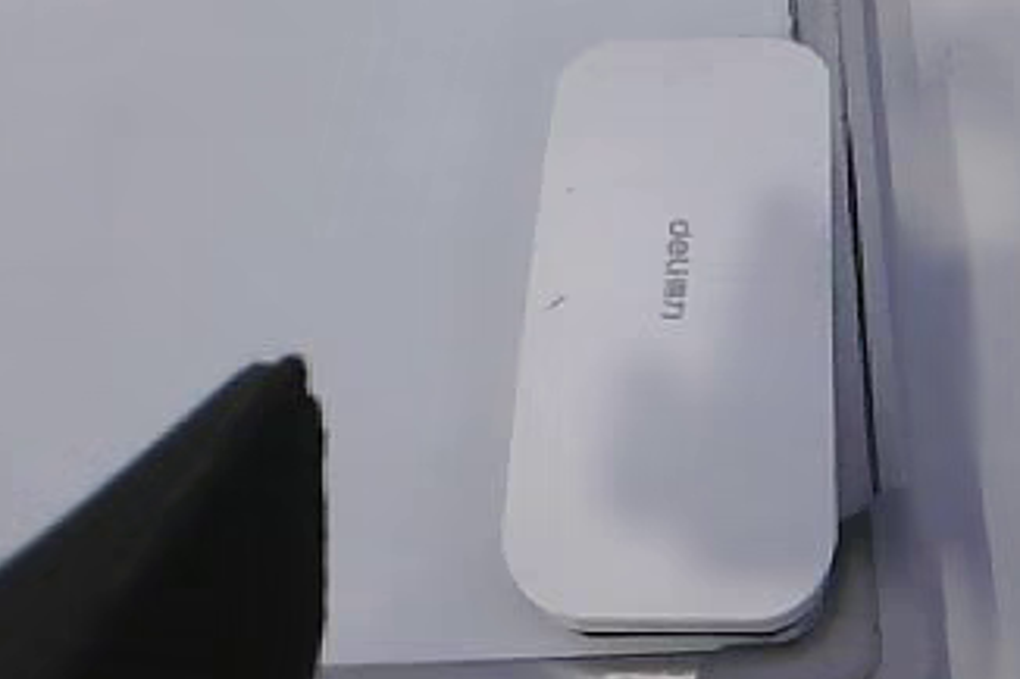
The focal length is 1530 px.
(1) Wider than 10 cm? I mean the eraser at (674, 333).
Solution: No.
